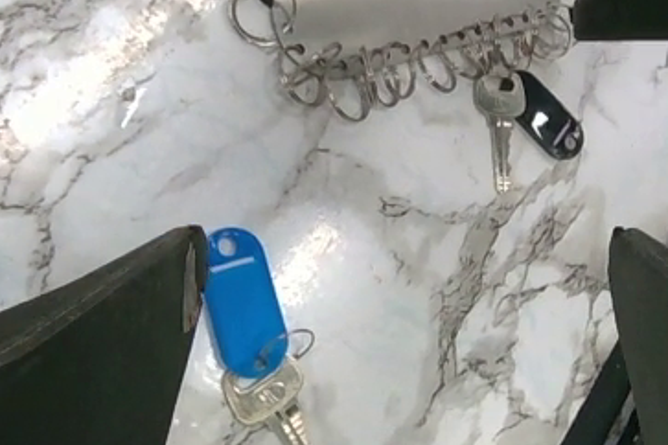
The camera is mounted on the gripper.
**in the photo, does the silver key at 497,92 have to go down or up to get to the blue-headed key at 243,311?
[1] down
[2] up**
1

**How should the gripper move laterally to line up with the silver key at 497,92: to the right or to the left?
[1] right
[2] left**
1

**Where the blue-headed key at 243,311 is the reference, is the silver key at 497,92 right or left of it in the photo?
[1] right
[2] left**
1

